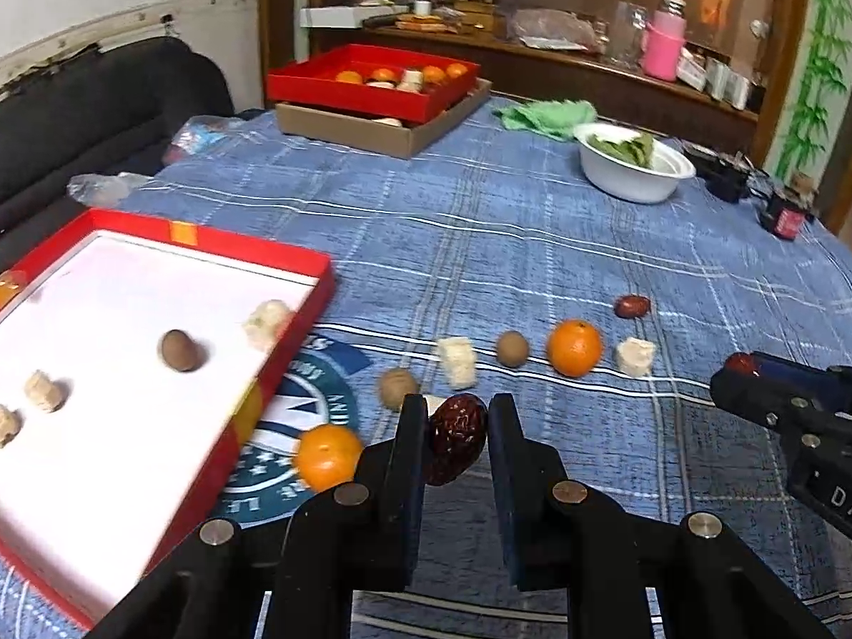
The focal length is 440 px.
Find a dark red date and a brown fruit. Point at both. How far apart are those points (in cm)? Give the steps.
Dark red date: at (457, 437), depth ≈ 12.3 cm
Brown fruit: at (179, 349), depth ≈ 21.2 cm
Gap across the image ≈ 15.3 cm
Depth gap = 21.2 − 12.3 = 8.9 cm
Straight-line distance = √(gap across the image² + depth gap²) = √(15.3² + 8.9²) = 17.7 cm
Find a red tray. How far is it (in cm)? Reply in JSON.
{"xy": [260, 248], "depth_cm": 29.8}
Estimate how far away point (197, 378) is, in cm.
22.2
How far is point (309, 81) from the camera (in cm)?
50.1
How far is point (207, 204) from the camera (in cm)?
38.4
